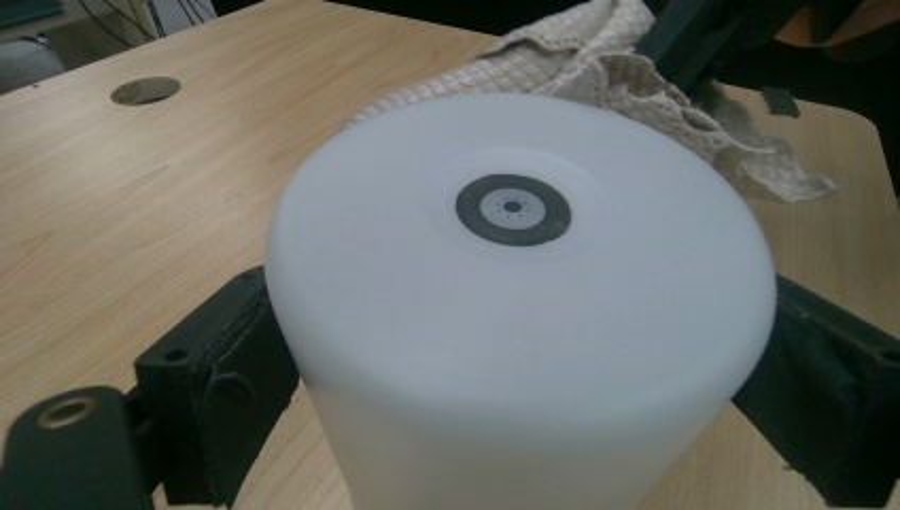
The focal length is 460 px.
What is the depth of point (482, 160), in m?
0.073
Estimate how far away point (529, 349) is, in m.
0.049
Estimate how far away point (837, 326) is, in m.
0.063
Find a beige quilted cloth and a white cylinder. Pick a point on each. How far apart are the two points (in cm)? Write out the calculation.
Beige quilted cloth: pixel (567, 58), depth ≈ 11.6 cm
White cylinder: pixel (527, 321), depth ≈ 5.2 cm
Gap across the image ≈ 6.1 cm
Depth gap = 11.6 − 5.2 = 6.4 cm
Straight-line distance = √(gap across the image² + depth gap²) = √(6.1² + 6.4²) = 8.8 cm
